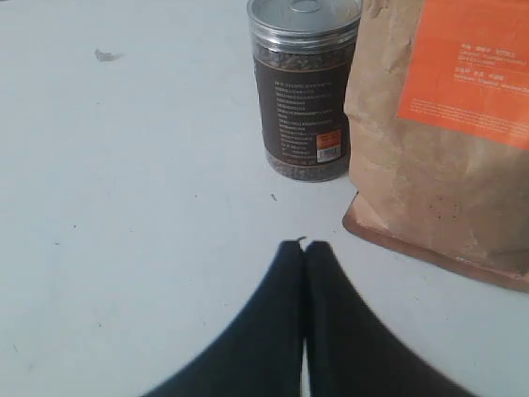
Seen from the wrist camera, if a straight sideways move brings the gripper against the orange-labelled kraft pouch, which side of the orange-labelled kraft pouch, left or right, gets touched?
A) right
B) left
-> B
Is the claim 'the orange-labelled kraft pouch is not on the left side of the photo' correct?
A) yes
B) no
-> A
